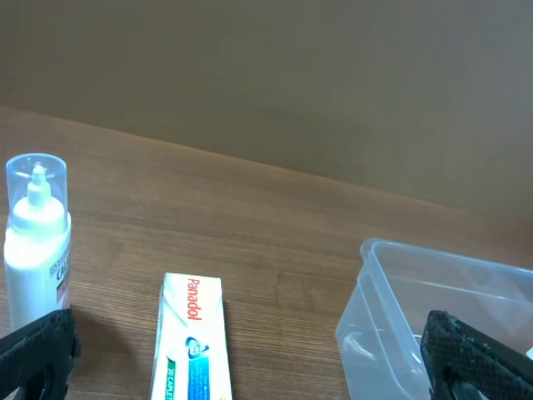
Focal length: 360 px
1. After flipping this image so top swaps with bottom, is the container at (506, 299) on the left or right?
right
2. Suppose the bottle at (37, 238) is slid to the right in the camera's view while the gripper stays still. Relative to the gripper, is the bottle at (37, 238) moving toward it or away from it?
toward it
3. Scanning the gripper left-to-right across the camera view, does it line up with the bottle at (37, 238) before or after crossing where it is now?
before
